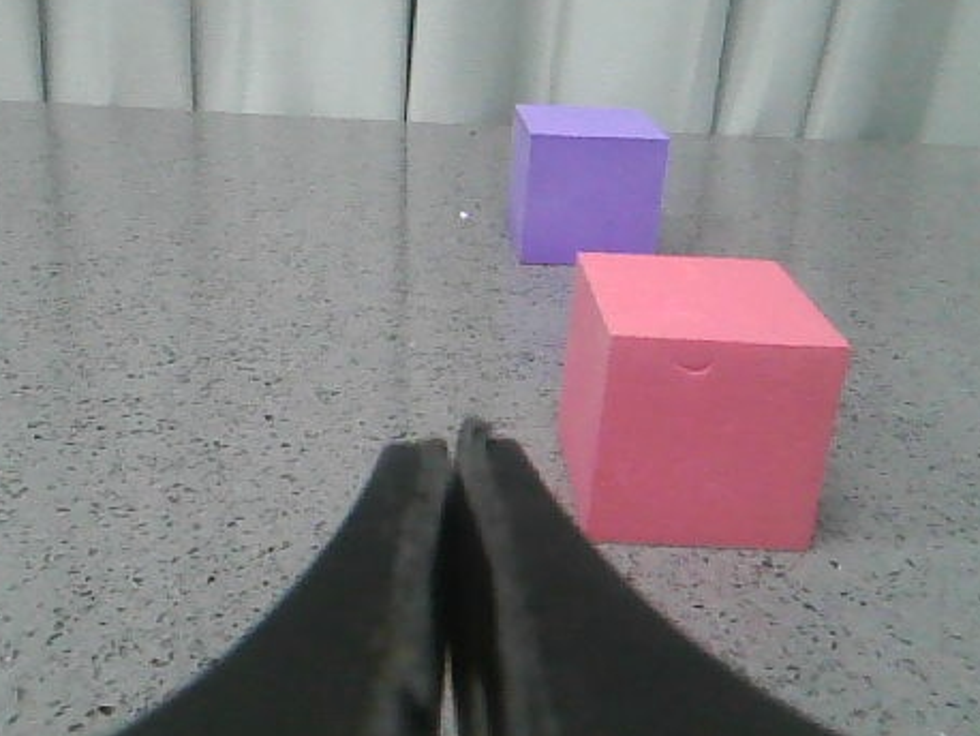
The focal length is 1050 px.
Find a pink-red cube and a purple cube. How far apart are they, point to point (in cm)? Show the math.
Pink-red cube: pixel (707, 366), depth ≈ 25.6 cm
Purple cube: pixel (587, 185), depth ≈ 45.7 cm
Difference across the image ≈ 6.0 cm
Depth difference = 45.7 - 25.6 = 20.1 cm
Straight-line distance = √(difference across the image² + depth difference²) = √(6.0² + 20.1²) = 21.0 cm
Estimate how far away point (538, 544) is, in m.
0.092
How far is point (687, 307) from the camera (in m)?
0.273
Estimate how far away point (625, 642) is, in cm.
7.6
